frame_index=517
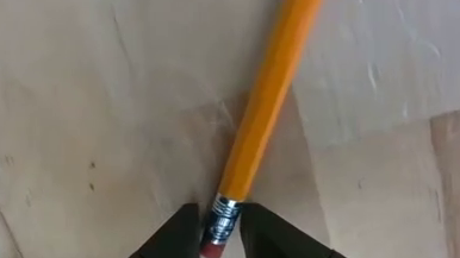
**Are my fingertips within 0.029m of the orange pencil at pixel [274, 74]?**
no

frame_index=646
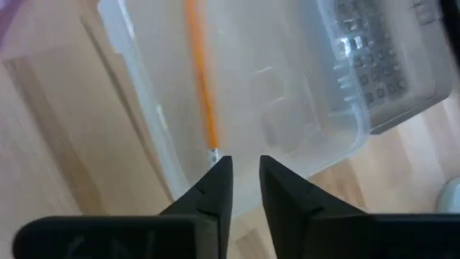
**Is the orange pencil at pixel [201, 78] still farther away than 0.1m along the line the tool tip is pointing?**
no

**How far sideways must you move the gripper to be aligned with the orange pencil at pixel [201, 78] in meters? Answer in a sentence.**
Measured sideways from the fingers, the position of the orange pencil at pixel [201, 78] is 0.029m to the left.

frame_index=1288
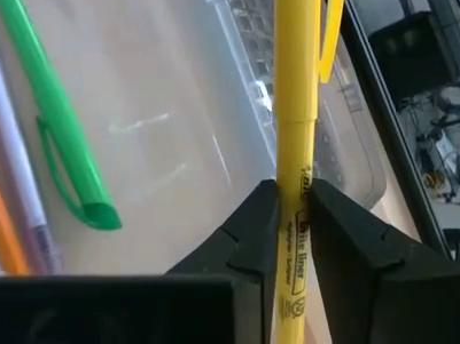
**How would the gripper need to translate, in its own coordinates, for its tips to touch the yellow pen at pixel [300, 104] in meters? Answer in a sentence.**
The TCP reaches the yellow pen at pixel [300, 104] after a tool-frame translation of 0.002m to the left, 0.031m up and 0.008m back.

